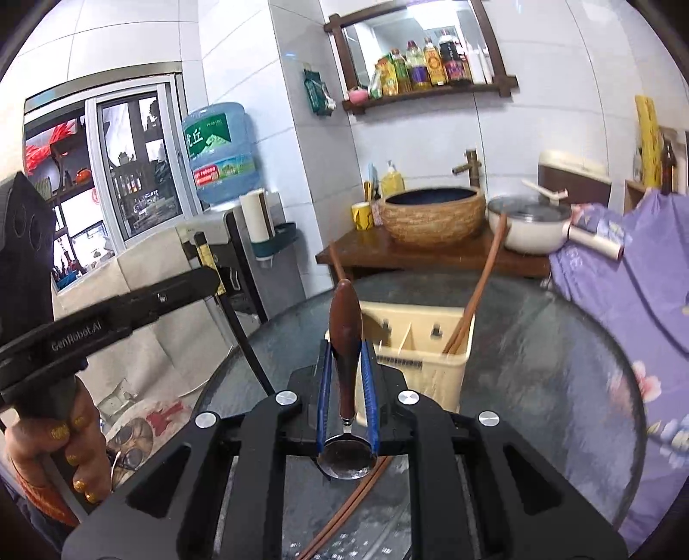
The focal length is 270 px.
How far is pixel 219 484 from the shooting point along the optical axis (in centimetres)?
4.9

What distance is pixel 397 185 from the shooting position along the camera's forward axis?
1.107 m

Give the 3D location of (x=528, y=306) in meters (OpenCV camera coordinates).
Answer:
(0.380, 0.060, 0.450)

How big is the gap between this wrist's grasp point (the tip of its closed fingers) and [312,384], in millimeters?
44

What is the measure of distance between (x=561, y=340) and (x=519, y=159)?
32.62 inches

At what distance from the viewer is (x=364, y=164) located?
1.192m

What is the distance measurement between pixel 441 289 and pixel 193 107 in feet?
4.248

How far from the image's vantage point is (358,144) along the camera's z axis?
1.153m

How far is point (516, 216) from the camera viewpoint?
590 millimetres

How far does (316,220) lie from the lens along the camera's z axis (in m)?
0.986

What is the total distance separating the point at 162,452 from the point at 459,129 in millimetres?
1197

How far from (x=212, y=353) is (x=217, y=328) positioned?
0.128 m

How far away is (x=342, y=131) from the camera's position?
1.070 meters

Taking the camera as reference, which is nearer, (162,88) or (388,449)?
(388,449)

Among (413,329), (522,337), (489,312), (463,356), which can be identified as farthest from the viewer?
(489,312)

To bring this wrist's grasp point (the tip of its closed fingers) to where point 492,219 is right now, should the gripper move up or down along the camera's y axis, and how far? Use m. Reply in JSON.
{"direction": "up", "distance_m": 0.211}

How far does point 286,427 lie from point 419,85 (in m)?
1.131

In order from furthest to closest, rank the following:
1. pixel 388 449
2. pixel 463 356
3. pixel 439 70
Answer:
pixel 439 70, pixel 463 356, pixel 388 449

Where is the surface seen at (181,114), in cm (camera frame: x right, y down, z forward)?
(-74.6, -74.5, 86.9)

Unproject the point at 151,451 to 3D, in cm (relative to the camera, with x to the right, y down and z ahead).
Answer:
(-43.7, 39.3, 37.9)

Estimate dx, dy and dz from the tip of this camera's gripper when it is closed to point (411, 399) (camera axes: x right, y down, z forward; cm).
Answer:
(2.0, 0.2, -5.3)

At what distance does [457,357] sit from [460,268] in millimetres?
516

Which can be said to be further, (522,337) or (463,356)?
(522,337)

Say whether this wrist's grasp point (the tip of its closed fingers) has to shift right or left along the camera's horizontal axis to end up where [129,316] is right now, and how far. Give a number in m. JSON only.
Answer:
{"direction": "left", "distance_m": 0.095}

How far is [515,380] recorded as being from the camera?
0.314m

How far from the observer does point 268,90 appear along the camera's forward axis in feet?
2.603
